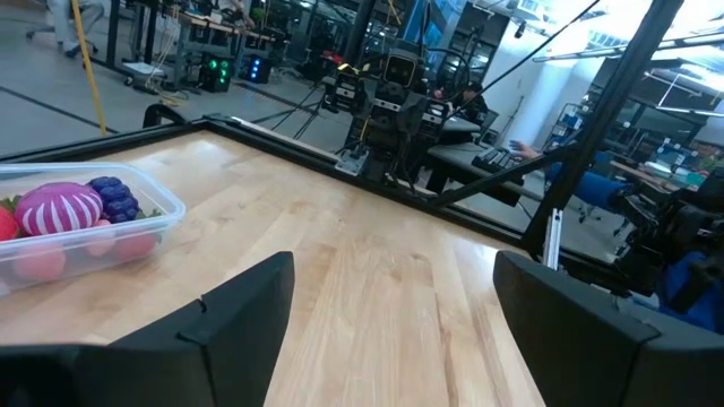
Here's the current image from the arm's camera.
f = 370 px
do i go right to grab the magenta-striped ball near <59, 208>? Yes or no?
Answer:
no
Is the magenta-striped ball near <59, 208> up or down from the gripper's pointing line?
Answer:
down
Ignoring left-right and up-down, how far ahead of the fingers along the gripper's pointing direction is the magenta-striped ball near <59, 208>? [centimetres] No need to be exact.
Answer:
about 17 cm
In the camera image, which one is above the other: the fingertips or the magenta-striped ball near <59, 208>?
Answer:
the magenta-striped ball near <59, 208>
